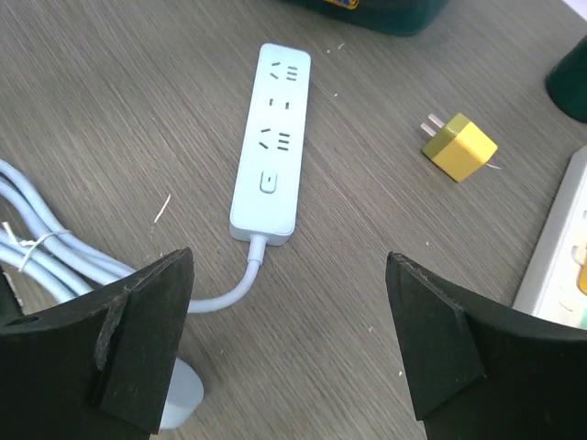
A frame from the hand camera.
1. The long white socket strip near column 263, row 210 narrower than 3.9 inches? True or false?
true
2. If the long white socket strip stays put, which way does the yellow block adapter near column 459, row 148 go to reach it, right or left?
left
